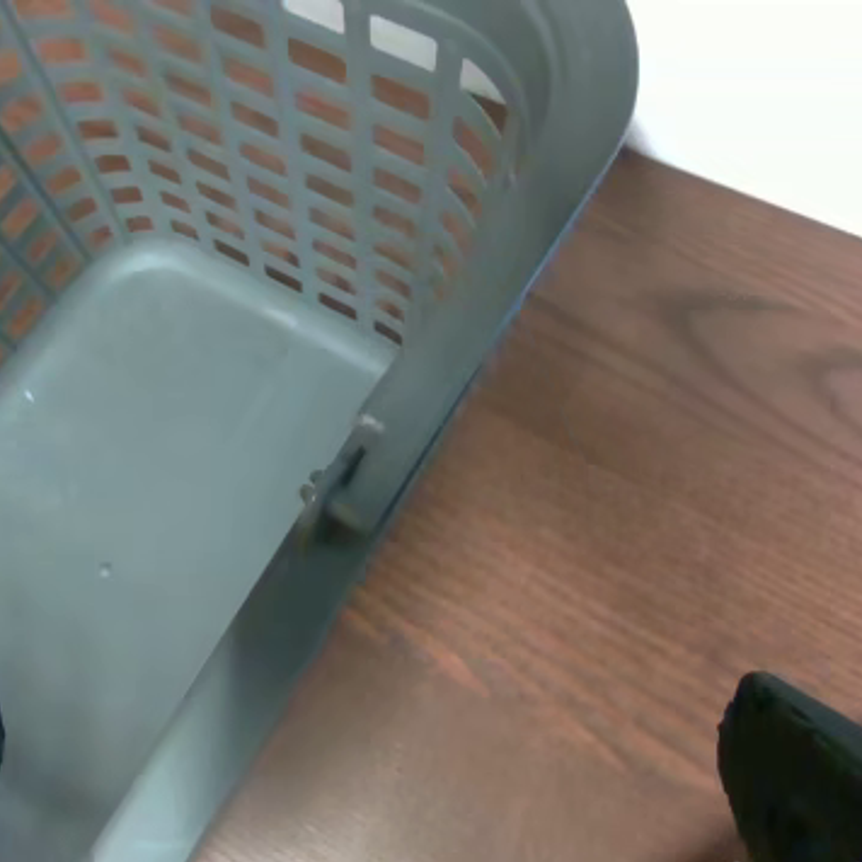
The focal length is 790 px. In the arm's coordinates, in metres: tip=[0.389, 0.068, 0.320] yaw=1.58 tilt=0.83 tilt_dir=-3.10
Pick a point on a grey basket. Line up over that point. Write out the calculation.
Grey basket: pixel (136, 231)
Spot straight below the gripper: (386, 735)
Gap right in the image ≈ -0.146 m
Gap up in the image ≈ 0.272 m
Image right, in the arm's axes = (cos(yaw), sin(yaw)) = (cos(1.58), sin(1.58)) = (-0.009, 1.000)
Image up, in the arm's axes = (-sin(yaw), cos(yaw)) = (-1.000, -0.009)
Move = gap right * image right + gap up * image up = -0.146 * (-0.009, 1.000) + 0.272 * (-1.000, -0.009) = (-0.271, -0.148) m
New position = tip + move = (0.389, 0.068) + (-0.271, -0.148) = (0.118, -0.080) m
Distance to move = sqrt((-0.271)^2 + (-0.148)^2) = 0.309 m
Already lined up (within 0.02 m)? 0.309 >= 0.02, so no
